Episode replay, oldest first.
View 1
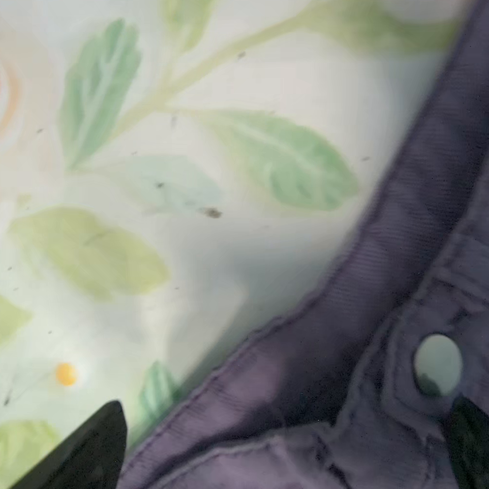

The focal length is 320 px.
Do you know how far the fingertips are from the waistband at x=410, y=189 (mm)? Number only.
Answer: 76
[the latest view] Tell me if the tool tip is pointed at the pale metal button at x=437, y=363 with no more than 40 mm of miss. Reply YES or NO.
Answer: NO
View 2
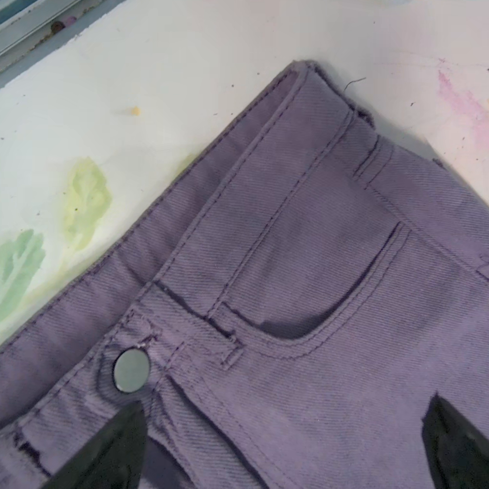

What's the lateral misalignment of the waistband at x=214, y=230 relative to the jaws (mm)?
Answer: left: 36
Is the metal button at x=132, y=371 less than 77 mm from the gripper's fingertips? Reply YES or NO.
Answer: NO
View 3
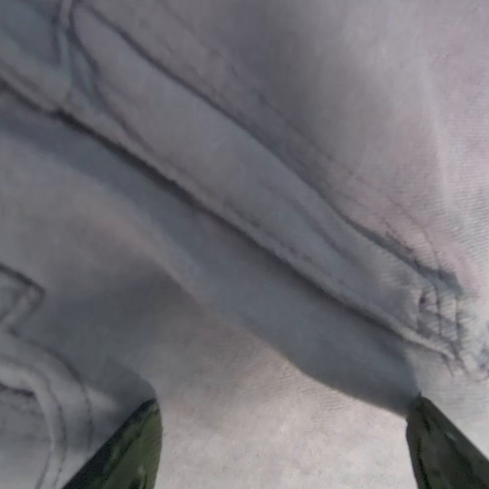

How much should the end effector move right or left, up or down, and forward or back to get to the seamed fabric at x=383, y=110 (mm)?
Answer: right: 30, up: 73 and forward: 36
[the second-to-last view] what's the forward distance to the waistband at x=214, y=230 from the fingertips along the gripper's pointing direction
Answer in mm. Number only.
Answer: 96
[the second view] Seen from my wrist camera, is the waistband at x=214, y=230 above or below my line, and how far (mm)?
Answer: up: 5
